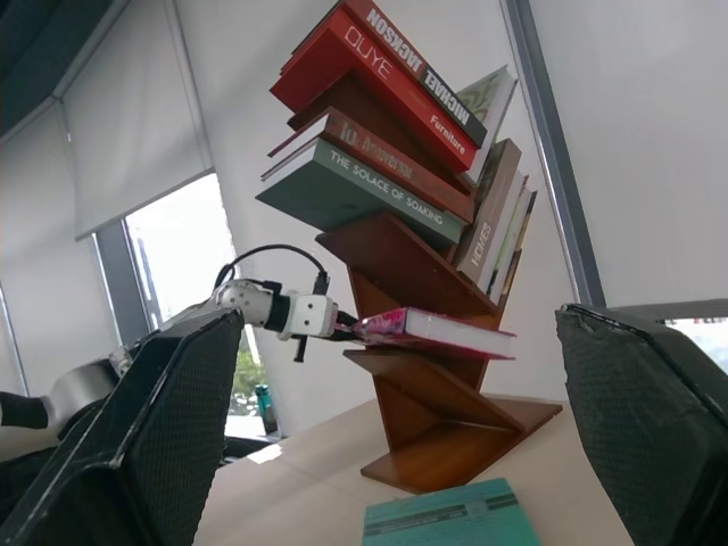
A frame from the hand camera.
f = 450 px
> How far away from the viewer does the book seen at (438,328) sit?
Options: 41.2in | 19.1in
19.1in
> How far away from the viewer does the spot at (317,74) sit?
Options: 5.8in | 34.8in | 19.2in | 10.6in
19.2in
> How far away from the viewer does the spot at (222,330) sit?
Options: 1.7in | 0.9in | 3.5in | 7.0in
3.5in
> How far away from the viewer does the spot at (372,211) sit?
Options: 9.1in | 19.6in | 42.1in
19.6in
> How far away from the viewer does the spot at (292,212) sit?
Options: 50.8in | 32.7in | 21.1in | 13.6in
21.1in
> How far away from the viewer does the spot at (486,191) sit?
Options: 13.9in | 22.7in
22.7in
